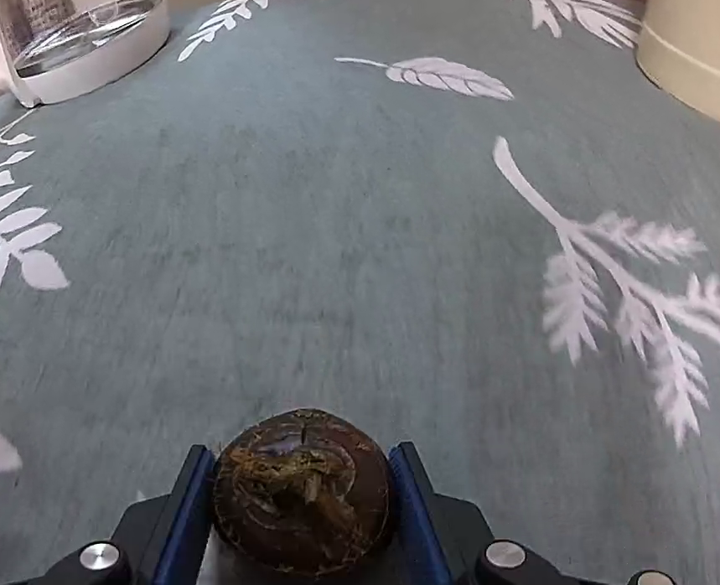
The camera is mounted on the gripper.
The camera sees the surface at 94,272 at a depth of 18.9 cm.
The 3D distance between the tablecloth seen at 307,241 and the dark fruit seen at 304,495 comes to 10.8 cm.
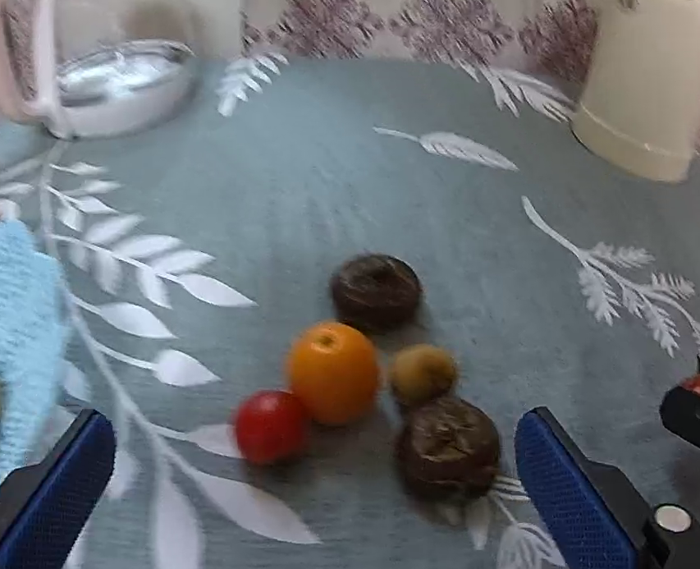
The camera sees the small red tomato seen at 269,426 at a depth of 17.1 cm.
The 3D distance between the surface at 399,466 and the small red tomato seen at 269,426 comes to 4.9 cm.
